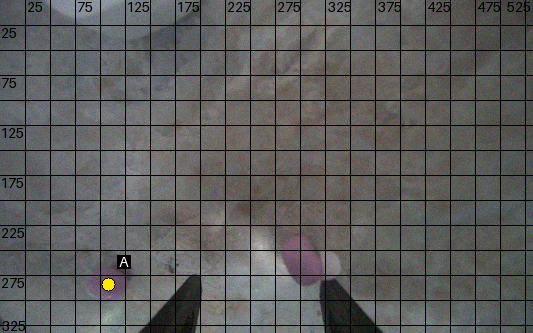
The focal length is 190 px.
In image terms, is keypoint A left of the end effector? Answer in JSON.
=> {"result": true}
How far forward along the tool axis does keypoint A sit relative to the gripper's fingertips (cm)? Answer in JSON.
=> {"result_cm": 1.1}
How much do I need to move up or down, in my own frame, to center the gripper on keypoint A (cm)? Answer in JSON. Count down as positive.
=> {"down_cm": 1.7}
